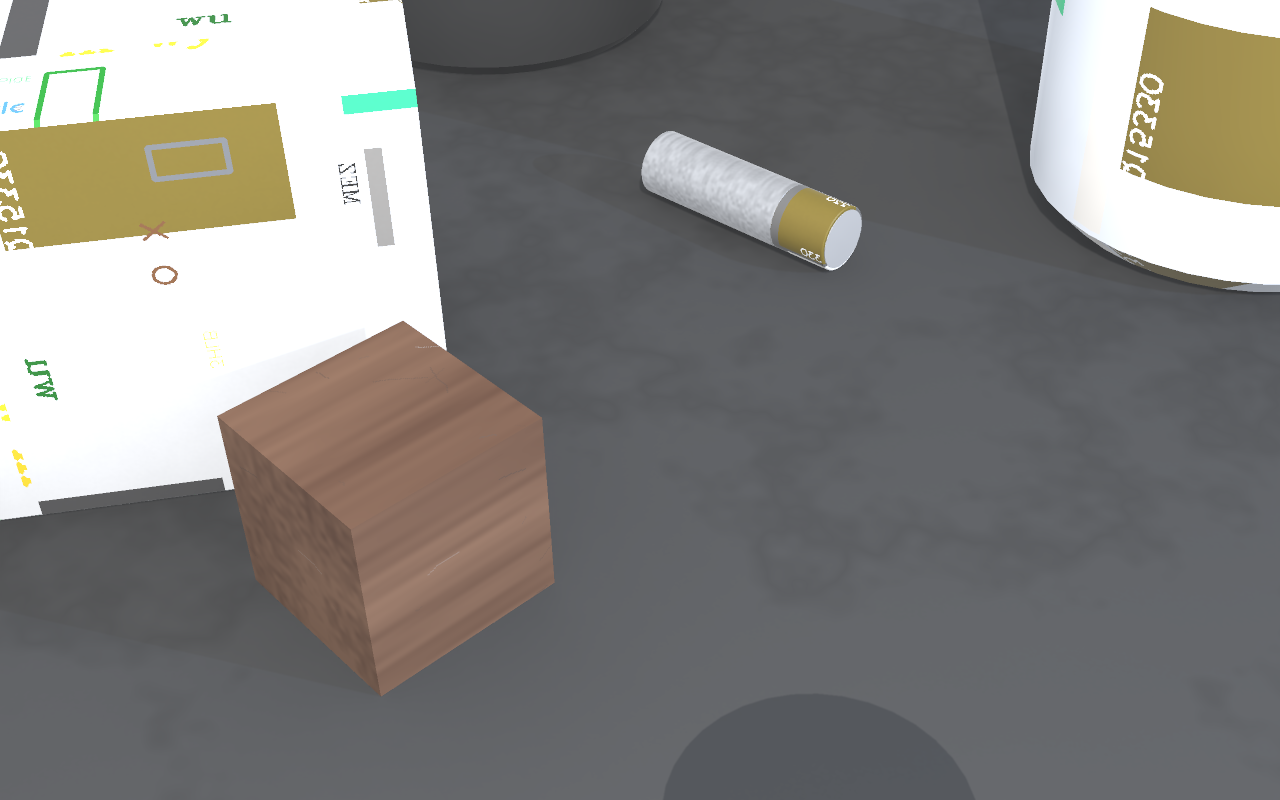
- depth diff the battery seen at x=752, y=200 - the cube seen at x=392, y=501: 10.7 cm
- distance camera to the spot at x=1035, y=78: 40.8 cm
- the spot at x=398, y=494 depth from viewpoint: 23.9 cm
- farther item, the spot at x=369, y=554 vs the spot at x=1192, y=299: The spot at x=1192, y=299
- nearer the camera, the spot at x=342, y=613 or the spot at x=1269, y=125: The spot at x=342, y=613
